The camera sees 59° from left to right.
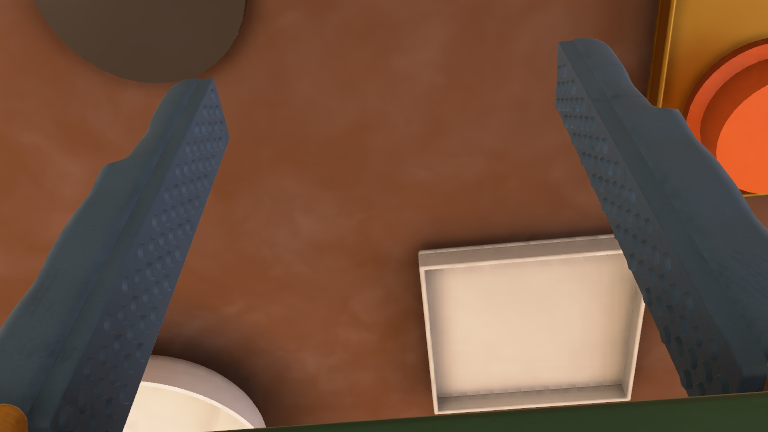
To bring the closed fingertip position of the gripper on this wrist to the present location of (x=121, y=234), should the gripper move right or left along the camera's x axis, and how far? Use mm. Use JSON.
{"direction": "left", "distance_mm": 44}

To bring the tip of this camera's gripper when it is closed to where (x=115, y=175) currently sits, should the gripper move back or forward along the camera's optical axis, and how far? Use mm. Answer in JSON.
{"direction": "back", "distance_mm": 37}

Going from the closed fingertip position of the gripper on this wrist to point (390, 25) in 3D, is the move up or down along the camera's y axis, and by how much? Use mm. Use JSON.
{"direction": "up", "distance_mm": 67}

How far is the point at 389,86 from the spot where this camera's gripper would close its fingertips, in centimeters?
20.7

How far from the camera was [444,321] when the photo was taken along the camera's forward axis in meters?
0.460

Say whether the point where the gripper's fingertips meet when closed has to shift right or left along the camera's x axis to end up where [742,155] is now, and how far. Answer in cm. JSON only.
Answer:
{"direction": "right", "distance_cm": 18.1}

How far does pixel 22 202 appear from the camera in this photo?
1.353 ft

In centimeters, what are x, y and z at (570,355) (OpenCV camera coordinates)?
(13.1, 9.8, 47.9)

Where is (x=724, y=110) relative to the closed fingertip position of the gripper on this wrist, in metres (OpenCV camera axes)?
(0.169, -0.022, 0.175)

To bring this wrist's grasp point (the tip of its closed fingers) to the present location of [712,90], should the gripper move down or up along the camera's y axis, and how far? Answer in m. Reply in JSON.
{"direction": "up", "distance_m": 0.034}

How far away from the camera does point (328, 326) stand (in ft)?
1.554

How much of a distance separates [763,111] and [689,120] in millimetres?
39

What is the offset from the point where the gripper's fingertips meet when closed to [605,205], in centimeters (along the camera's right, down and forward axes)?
(4.1, 2.8, -3.8)

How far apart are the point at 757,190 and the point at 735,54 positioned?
72mm

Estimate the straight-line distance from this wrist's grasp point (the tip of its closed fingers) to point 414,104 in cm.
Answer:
21.2

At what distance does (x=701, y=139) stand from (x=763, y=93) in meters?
0.044

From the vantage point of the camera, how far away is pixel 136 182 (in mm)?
125

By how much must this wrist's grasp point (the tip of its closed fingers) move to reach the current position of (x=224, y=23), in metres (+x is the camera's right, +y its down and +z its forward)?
(-0.080, -0.065, 0.174)

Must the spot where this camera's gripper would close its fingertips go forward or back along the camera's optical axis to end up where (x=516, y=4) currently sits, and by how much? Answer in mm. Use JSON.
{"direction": "forward", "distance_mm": 177}

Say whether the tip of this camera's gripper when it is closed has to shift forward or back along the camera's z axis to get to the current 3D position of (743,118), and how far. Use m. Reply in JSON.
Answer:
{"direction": "forward", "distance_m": 0.170}
